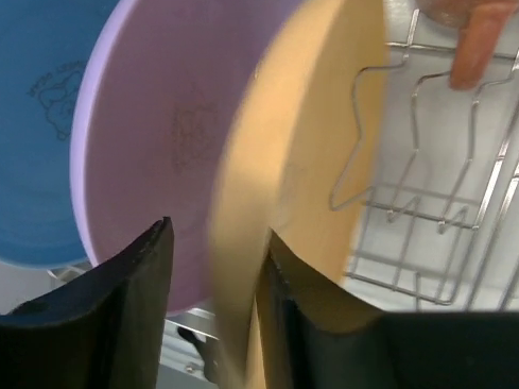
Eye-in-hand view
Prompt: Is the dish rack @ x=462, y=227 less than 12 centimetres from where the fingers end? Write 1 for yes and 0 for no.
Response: 0

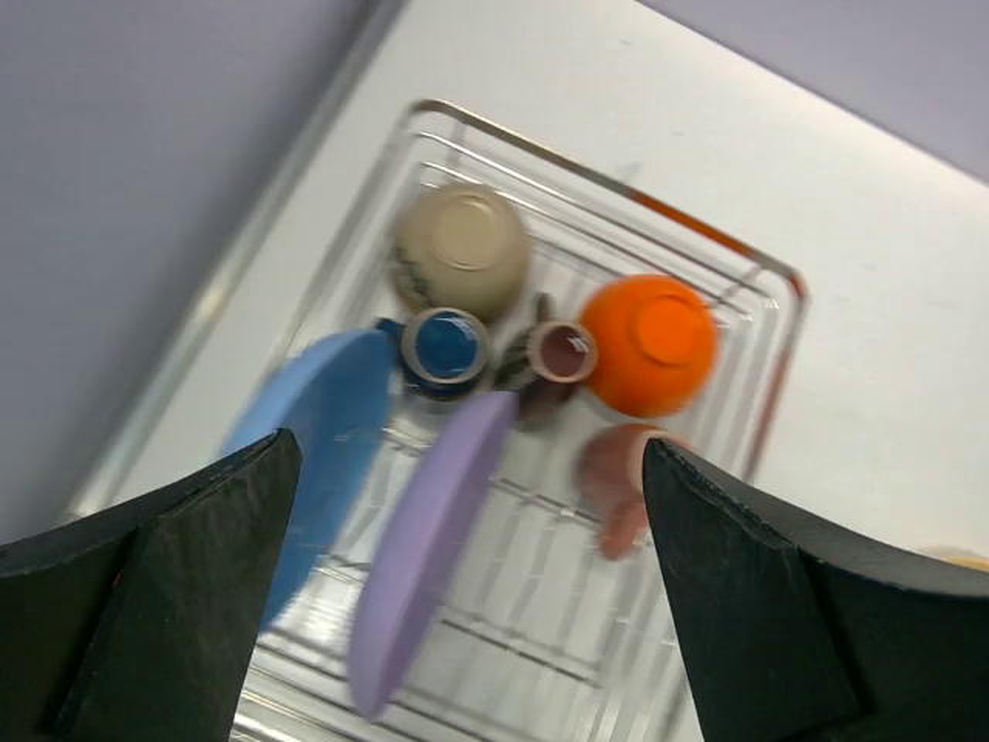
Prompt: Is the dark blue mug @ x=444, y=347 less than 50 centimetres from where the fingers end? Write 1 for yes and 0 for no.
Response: 1

